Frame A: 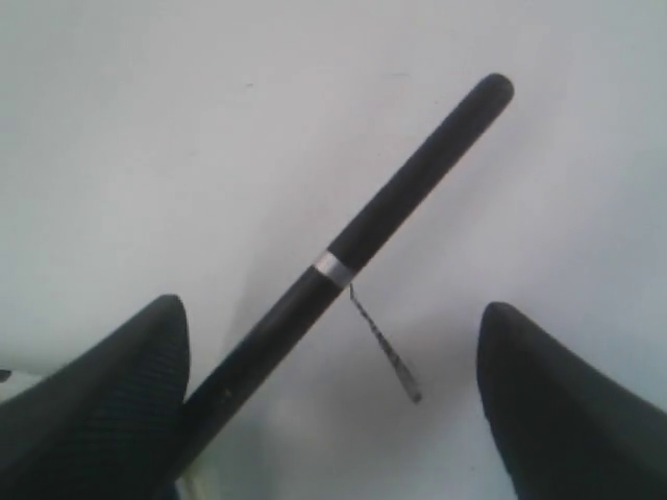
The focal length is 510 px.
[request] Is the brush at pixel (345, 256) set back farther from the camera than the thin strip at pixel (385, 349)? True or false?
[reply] False
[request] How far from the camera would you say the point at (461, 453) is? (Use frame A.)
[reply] 140 millimeters
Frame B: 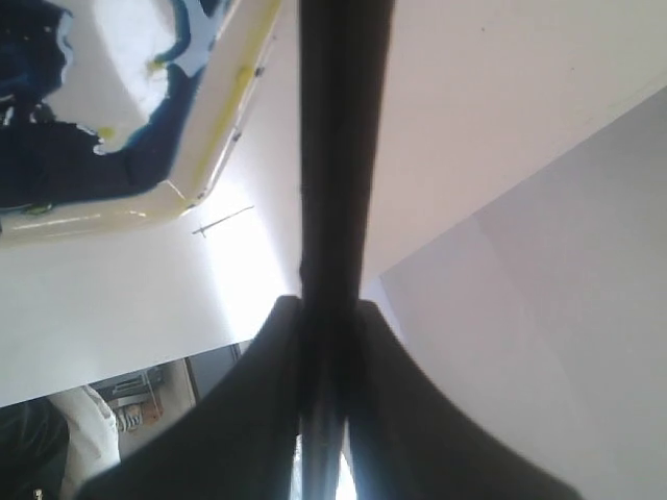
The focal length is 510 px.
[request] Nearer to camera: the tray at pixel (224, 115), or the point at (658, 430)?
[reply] The tray at pixel (224, 115)
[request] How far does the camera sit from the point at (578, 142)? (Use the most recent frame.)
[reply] 411 millimeters
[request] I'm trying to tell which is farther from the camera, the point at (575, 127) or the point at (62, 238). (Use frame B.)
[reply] The point at (575, 127)
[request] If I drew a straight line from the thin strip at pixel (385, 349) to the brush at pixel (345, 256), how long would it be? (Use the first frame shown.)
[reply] 50 millimeters
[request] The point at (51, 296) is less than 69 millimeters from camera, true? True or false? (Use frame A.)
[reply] False
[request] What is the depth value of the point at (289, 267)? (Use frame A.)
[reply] 153 millimeters
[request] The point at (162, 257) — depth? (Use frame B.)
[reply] 282 millimeters
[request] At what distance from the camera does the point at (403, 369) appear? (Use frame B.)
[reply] 90 millimeters
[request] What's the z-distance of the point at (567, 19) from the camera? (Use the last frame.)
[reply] 222 millimeters
